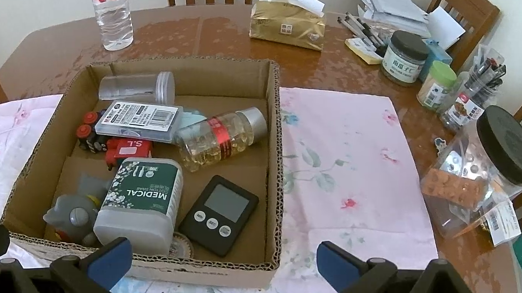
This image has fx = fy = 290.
Shove the grey toy at (73, 214) toward the black timer at (219, 214): does it go right or left in this picture?
A. right B. left
A. right
If the black timer at (219, 214) and the grey toy at (73, 214) were packed in a box in reverse order from how the photo shows them, which side would the black timer at (219, 214) be on, right or left?
A. right B. left
B. left
